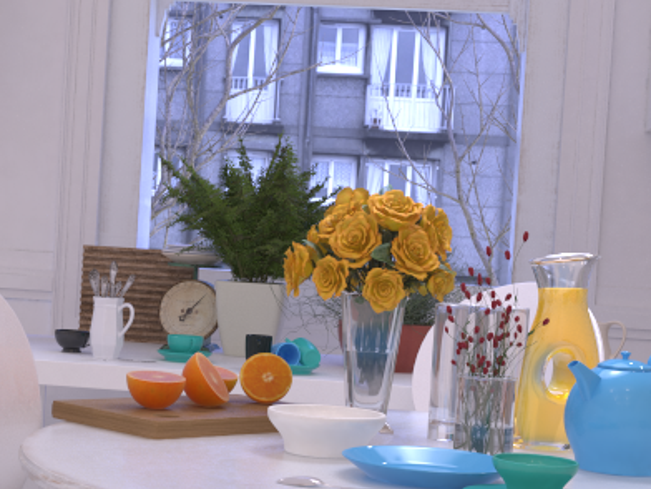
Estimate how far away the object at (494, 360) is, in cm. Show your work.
Opposite edges: (494, 287), (494, 454)
Physical size ≈ 20.6 cm
Size in the image = 454 - 287 = 167 px
Focal length ≈ 1470 px
Distance from the camera = focal length * physical size / size in the image = 1470 * 20.6 / 167 = 181.3 cm
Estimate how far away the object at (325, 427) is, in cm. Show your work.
Opposite edges: (268, 417), (385, 420)
Physical size ≈ 14.5 cm
Size in the image = sqrt((385 - 268)^2 + (420 - 417)^2) = 117 px
Distance from the camera = focal length * physical size / size in the image = 1470 * 14.5 / 117 = 182.2 cm
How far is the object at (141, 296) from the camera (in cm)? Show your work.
Opposite edges: (80, 278), (196, 278)
Physical size ≈ 29.2 cm
Size in the image = 196 - 80 = 116 px
Distance from the camera = focal length * physical size / size in the image = 1470 * 29.2 / 116 = 370.0 cm
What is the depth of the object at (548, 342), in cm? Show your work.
Opposite edges: (575, 252), (551, 445)
Physical size ≈ 26.3 cm
Size in the image = sqrt((575 - 551)^2 + (445 - 252)^2) = 194 px
Distance from the camera = focal length * physical size / size in the image = 1470 * 26.3 / 194 = 199.3 cm
